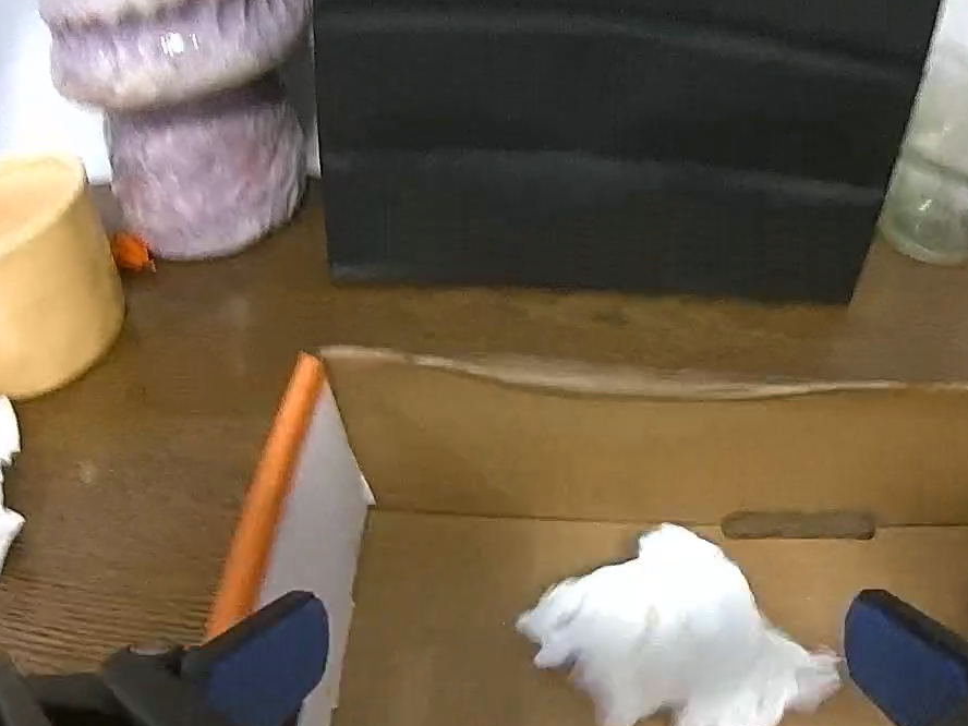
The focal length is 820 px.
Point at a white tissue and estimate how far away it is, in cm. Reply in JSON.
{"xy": [667, 629], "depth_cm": 22.5}
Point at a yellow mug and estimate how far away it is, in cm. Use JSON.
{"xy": [13, 269], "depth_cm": 26.7}
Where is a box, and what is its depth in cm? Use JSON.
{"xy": [419, 492], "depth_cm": 27.3}
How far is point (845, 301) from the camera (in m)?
0.391
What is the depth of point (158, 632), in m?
0.238
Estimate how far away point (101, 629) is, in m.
0.235
